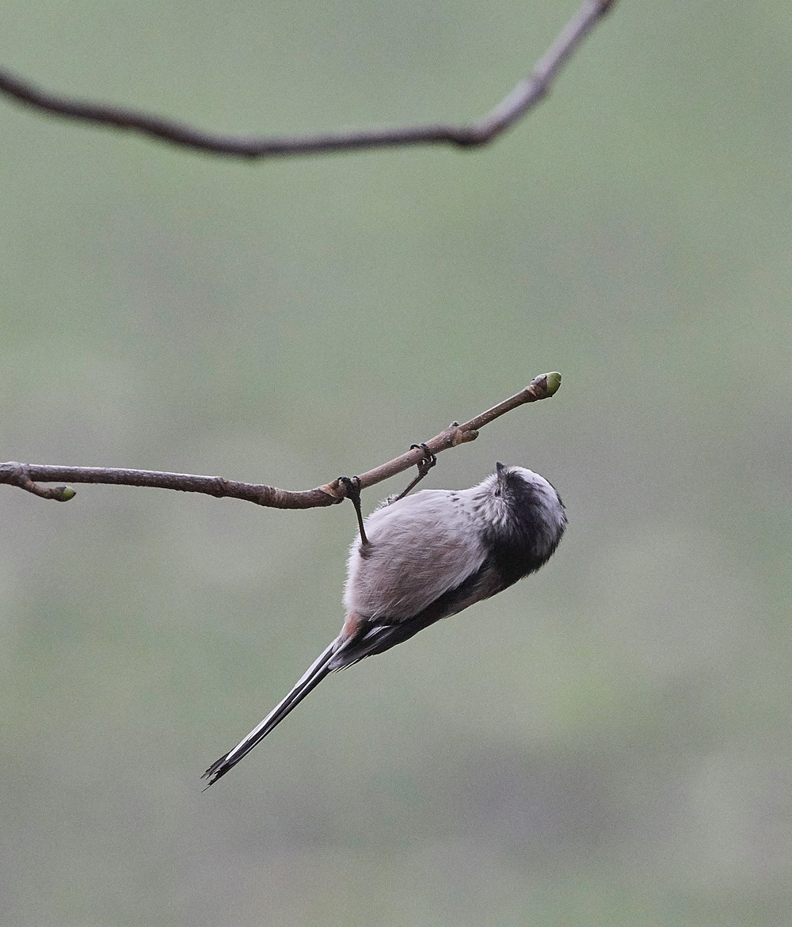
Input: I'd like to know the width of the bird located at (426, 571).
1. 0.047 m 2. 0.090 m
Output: 1
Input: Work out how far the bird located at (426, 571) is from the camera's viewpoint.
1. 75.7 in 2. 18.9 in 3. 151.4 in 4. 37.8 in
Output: 2
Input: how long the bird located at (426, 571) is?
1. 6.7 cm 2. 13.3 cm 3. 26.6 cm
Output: 2
